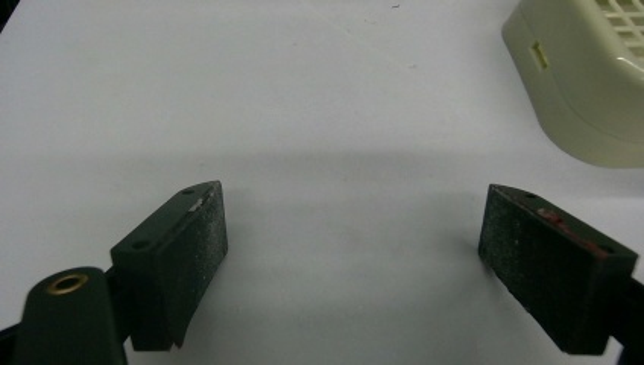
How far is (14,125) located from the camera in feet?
0.358

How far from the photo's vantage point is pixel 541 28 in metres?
0.125

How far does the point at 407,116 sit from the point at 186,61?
0.095 metres

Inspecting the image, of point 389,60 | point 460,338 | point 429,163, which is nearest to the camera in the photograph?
point 460,338

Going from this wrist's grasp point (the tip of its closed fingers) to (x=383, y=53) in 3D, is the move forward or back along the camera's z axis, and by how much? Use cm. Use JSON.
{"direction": "forward", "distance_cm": 2.9}

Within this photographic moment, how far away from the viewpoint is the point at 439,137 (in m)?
0.122

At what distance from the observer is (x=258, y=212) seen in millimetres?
107

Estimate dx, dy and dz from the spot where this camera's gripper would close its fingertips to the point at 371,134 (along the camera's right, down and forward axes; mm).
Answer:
(9, -25, 9)

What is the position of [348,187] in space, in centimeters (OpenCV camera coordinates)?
(0.9, 0.2, 11.2)

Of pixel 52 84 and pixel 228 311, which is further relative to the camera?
pixel 52 84

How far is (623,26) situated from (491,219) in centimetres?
11.1

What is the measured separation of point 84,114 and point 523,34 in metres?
0.178

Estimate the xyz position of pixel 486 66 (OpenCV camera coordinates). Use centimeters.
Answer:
(7.0, -5.0, 14.0)

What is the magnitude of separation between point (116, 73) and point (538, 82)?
0.555 ft

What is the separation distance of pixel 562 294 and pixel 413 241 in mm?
43

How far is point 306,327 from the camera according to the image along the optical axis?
91 millimetres

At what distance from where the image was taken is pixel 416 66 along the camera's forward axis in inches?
5.49

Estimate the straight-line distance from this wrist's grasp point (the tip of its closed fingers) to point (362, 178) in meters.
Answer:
0.010

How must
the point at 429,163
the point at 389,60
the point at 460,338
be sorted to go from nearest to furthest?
the point at 460,338, the point at 429,163, the point at 389,60

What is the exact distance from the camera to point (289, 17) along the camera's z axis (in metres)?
0.153

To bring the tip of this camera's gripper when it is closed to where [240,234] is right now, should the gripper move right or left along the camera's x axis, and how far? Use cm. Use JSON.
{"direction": "left", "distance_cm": 3.5}

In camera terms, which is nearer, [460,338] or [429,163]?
[460,338]

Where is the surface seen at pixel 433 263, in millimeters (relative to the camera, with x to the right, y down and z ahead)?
(34, 25, 100)

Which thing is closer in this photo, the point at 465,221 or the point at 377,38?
the point at 465,221

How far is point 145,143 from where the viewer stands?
0.120 m

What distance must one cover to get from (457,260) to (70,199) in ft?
0.385

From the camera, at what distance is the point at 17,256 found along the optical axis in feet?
0.290
